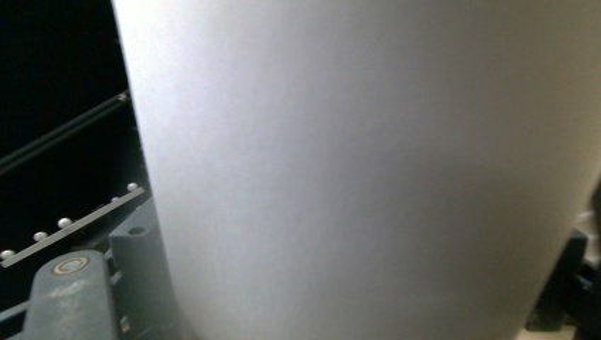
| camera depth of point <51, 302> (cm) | 6.2 |
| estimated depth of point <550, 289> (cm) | 7.7 |
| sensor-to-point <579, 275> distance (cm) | 7.5 |
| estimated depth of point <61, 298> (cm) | 6.3 |
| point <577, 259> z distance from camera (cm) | 7.4 |
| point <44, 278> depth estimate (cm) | 6.8 |
